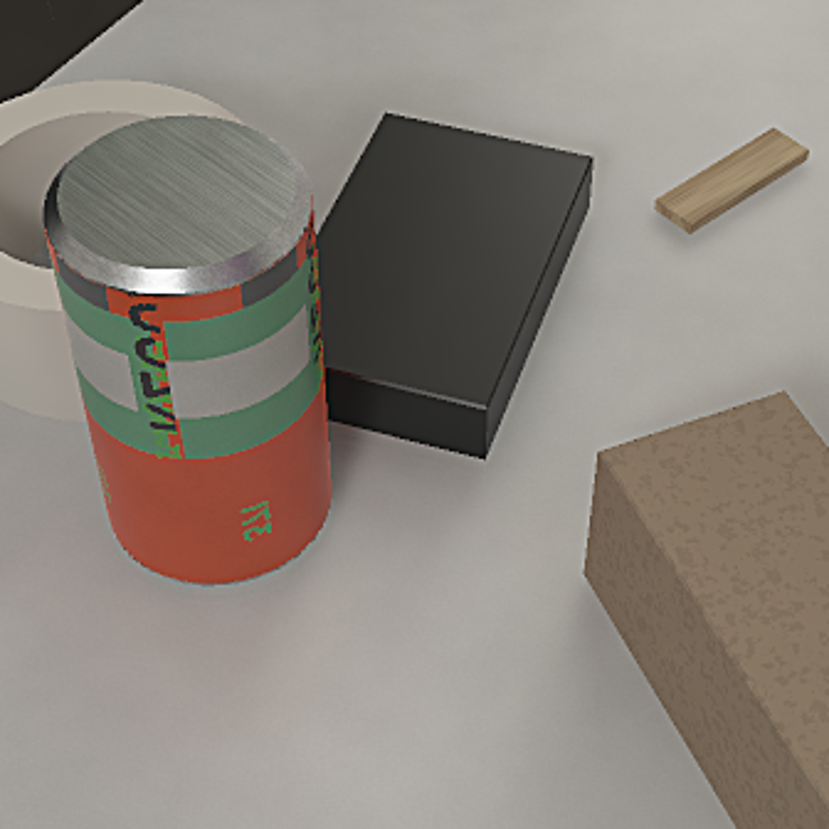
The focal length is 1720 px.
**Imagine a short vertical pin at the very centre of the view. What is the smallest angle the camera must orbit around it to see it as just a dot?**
42°

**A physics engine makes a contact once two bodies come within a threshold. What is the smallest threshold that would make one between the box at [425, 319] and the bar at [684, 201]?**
1 inch

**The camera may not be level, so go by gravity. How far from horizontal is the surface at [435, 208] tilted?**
0°

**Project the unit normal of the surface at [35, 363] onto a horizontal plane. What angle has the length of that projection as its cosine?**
0°

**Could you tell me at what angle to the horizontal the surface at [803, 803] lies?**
90°

